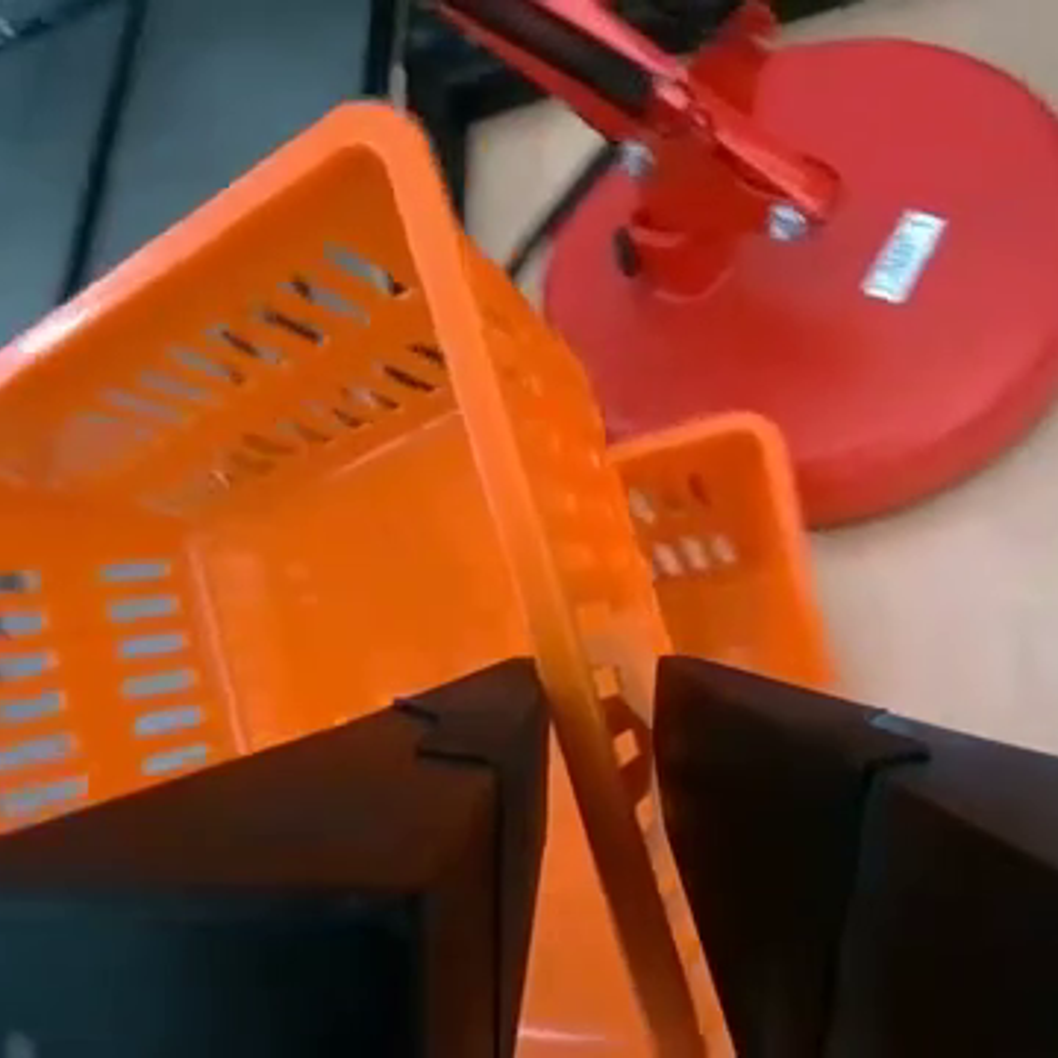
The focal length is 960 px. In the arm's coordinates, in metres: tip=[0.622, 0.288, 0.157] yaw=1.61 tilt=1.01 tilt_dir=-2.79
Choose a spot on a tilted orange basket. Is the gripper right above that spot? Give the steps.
Tilted orange basket: pixel (186, 559)
Going straight down, the gripper lands at: (607, 704)
Gap right in the picture ≈ -0.090 m
Gap up in the picture ≈ 0.054 m
Picture right, in the arm's axes = (cos(yaw), sin(yaw)) = (cos(1.61), sin(1.61)) = (-0.039, 0.999)
Picture up, in the arm's axes = (-sin(yaw), cos(yaw)) = (-0.999, -0.039)
Move = gap right · picture right + gap up · picture up = -0.090 · (-0.039, 0.999) + 0.054 · (-0.999, -0.039) = (-0.050, -0.092) m
New position = tip + move = (0.622, 0.288) + (-0.050, -0.092) = (0.572, 0.196) m
Length of the move = √((-0.050)² + (-0.092)²) = 0.105 m
Lined up (within 0.02 m)? 0.105 ≥ 0.02, so no
